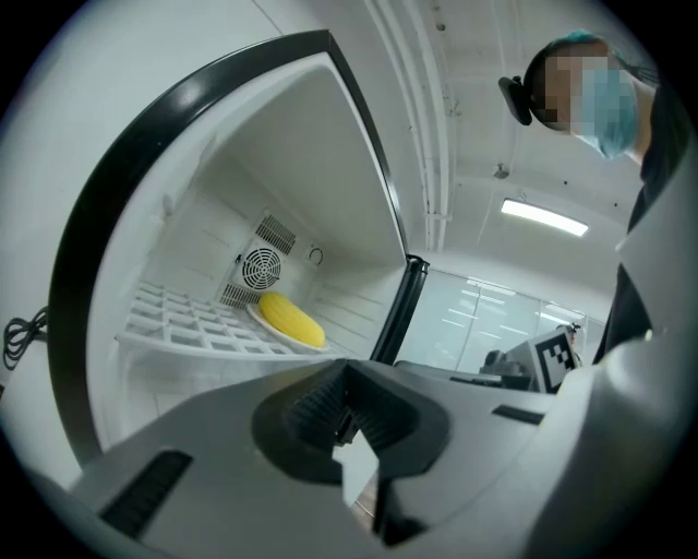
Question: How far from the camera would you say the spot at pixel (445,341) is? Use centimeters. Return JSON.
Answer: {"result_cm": 252.3}

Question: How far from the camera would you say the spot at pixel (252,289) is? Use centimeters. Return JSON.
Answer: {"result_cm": 29.1}

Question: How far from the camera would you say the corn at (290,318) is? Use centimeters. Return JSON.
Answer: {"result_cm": 24.6}

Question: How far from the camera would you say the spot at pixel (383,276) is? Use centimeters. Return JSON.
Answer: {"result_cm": 37.6}

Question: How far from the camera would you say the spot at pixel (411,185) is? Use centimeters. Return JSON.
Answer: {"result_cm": 199.4}

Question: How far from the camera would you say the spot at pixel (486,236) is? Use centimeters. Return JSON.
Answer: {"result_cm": 255.5}

